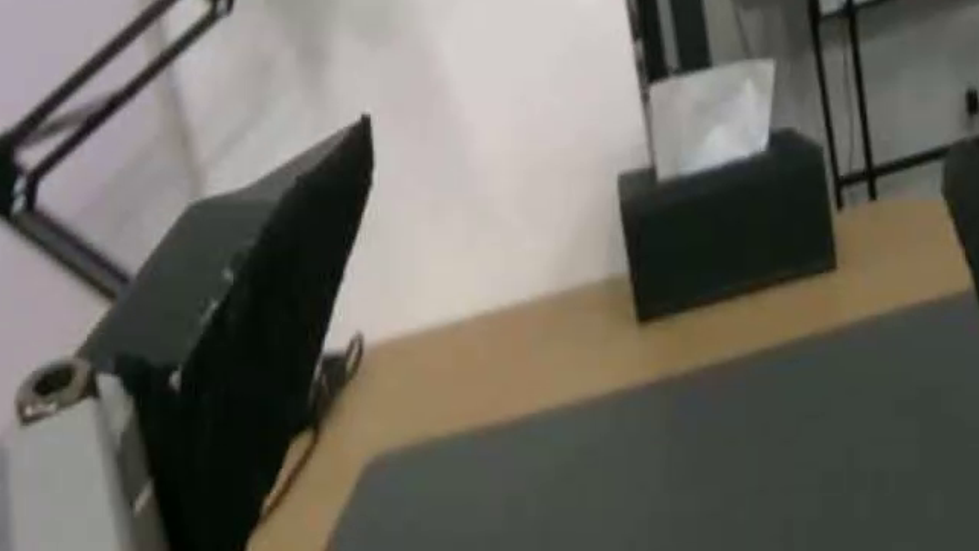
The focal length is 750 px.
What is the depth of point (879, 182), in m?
3.013
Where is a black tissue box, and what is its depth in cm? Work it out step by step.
Position in the image: (744, 226)
Edges: (627, 249), (827, 194)
Span in pixels = sqrt((827 - 627)^2 + (249 - 194)^2) = 207 px
Actual span ≈ 19.4 cm
Distance from the camera = focal length * actual span / span in pixels = 750 * 19.4 / 207 = 70.3 cm
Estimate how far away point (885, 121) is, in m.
3.039
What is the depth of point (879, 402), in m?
0.493
